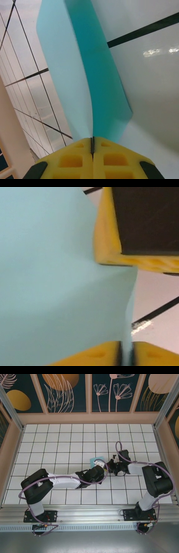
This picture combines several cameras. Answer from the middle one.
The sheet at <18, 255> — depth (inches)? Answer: About 6.5 inches
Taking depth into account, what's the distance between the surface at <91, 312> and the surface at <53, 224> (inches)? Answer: About 2.6 inches
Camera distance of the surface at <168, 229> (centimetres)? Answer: About 7.9 centimetres
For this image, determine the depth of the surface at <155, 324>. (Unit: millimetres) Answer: About 154 millimetres
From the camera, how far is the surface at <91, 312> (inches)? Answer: About 6.1 inches
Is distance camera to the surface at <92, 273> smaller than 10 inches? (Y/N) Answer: Y
